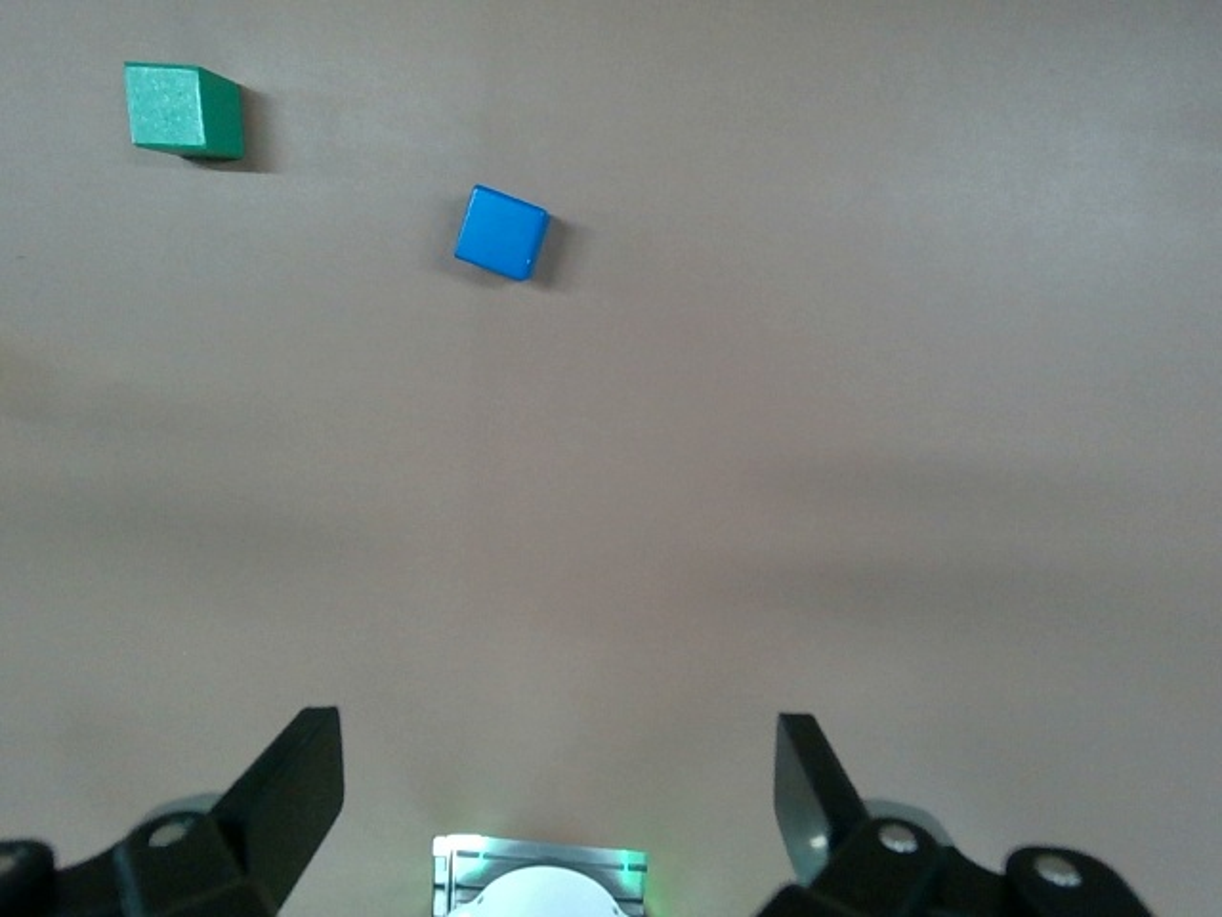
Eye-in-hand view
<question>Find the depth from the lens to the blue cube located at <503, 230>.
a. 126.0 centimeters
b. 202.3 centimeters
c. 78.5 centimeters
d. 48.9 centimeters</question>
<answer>d</answer>
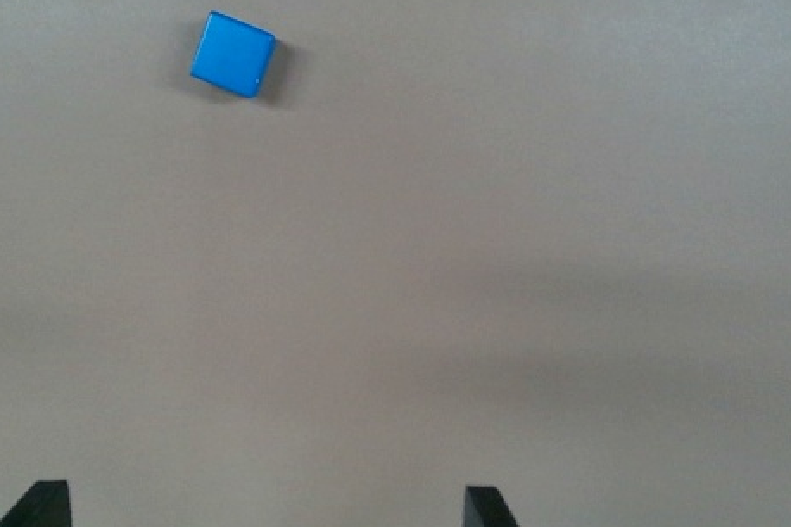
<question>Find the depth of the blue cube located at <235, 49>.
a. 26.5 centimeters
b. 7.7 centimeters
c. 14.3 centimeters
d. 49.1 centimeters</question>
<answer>d</answer>
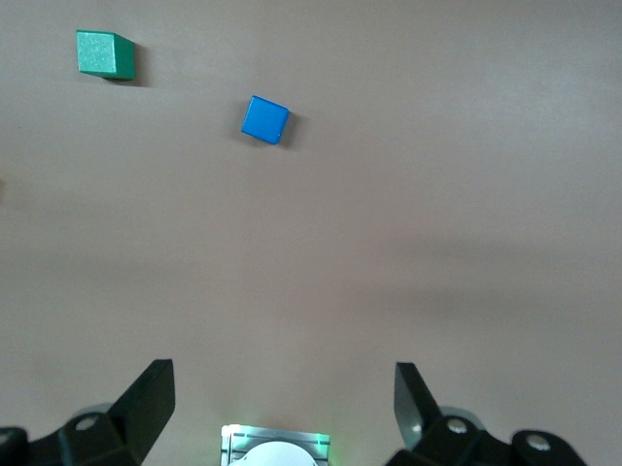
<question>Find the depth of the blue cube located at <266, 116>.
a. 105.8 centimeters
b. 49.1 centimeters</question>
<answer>b</answer>
